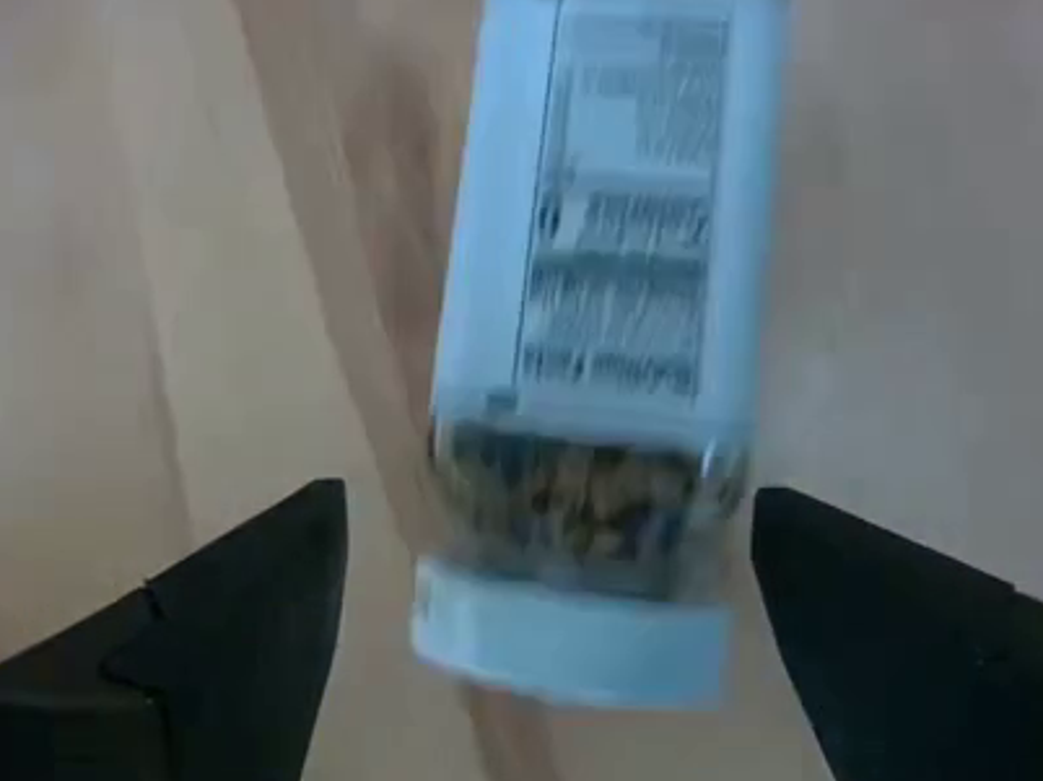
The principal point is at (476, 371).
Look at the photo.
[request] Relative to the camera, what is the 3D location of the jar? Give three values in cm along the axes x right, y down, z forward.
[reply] (1.8, -2.4, 10.8)
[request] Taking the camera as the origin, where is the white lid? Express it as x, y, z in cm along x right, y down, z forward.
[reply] (1.4, 3.3, 10.1)
